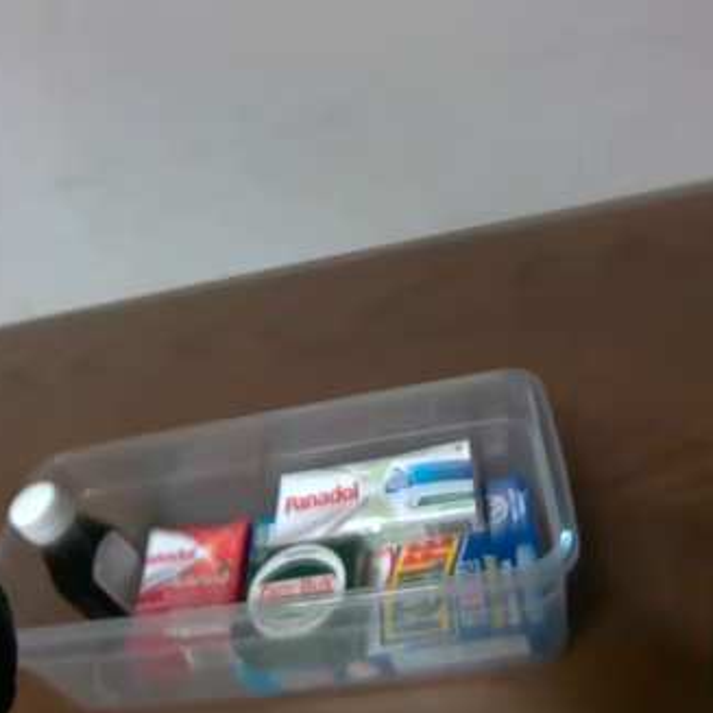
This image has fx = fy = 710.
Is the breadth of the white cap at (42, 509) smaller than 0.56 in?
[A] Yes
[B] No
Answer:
[B]
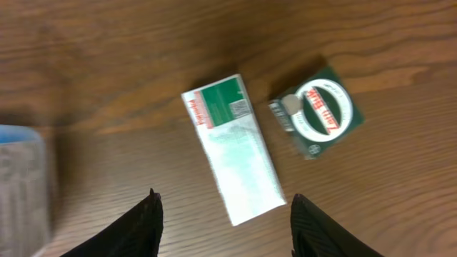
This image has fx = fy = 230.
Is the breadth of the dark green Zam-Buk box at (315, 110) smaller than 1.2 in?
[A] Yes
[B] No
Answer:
[B]
